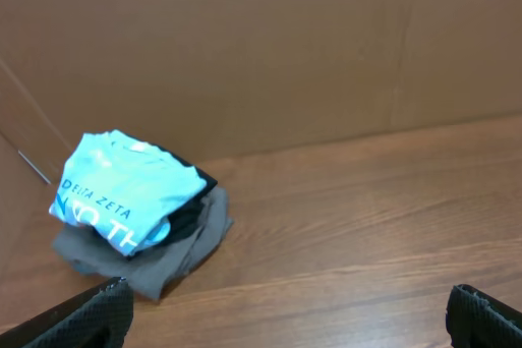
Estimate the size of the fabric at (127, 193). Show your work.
Real size ≈ 20.0 cm
Edge pixels: (68, 161), (166, 215)
Size in the image = √((166 - 68)² + (215 - 161)²) = 112 px
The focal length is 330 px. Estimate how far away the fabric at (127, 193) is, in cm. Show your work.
Depth = focal length · real size / size in the image = 330 · 20.0 / 112 = 58.9 cm
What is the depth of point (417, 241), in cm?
69.0
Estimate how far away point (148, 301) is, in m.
0.632
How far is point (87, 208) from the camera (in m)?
0.535
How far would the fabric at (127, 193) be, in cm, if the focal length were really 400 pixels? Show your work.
Depth = focal length · real size / size in the image = 400 · 20.0 / 112 = 71.4 cm
